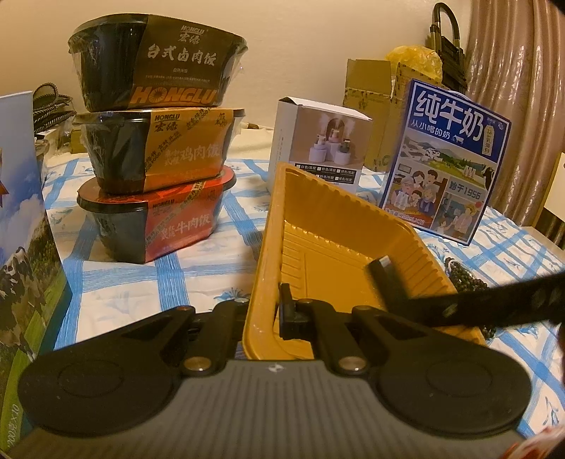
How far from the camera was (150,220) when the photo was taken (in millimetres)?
252

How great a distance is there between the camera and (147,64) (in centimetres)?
18.1

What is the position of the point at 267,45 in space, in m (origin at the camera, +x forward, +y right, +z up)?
(0.983, -0.035, 0.802)

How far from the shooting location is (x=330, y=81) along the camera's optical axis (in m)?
1.172

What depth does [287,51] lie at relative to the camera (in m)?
1.026

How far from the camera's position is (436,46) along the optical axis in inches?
45.66

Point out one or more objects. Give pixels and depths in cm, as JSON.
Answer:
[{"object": "white product box", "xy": [318, 148], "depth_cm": 39.5}, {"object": "blue milk carton", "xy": [445, 166], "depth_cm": 41.8}, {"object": "yellow plastic tray", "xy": [335, 226], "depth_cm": 34.1}]

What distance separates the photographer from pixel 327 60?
1108mm

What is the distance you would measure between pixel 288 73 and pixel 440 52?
110.8cm

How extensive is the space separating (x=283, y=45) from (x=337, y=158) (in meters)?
0.933

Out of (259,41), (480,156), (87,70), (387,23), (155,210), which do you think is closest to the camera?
(87,70)

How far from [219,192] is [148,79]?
16.4 centimetres

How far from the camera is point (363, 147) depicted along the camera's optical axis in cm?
40.9

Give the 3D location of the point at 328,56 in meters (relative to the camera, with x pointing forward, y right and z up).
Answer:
(1.097, 0.266, 0.831)

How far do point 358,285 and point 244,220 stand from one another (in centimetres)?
20.7

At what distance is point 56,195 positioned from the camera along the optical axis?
37.2 centimetres

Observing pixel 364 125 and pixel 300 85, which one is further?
pixel 300 85

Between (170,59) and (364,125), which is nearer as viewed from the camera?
(170,59)
